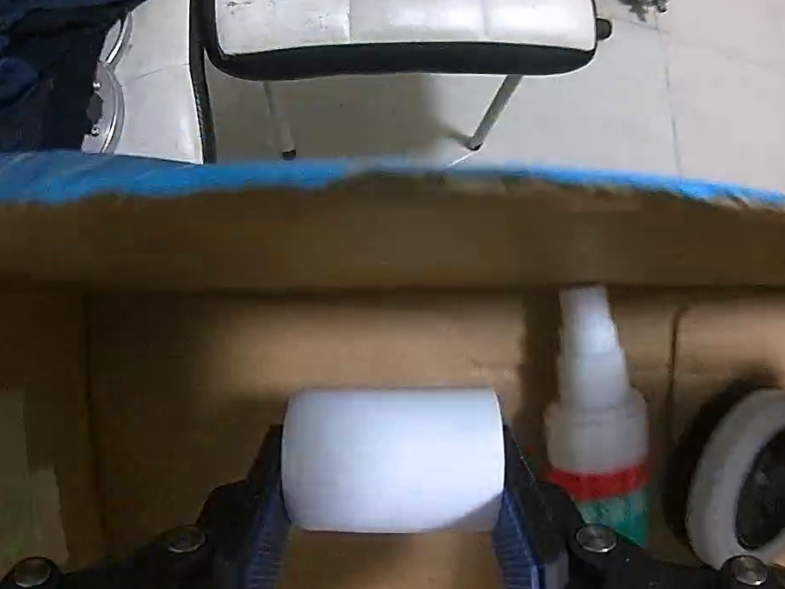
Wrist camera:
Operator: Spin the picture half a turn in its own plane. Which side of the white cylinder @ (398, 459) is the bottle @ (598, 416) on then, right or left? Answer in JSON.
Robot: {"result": "left"}
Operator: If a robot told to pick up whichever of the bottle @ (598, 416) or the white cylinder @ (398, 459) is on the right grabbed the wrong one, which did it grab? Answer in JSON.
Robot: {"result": "the white cylinder"}
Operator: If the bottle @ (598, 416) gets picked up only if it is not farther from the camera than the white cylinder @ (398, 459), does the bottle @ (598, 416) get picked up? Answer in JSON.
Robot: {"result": "no"}
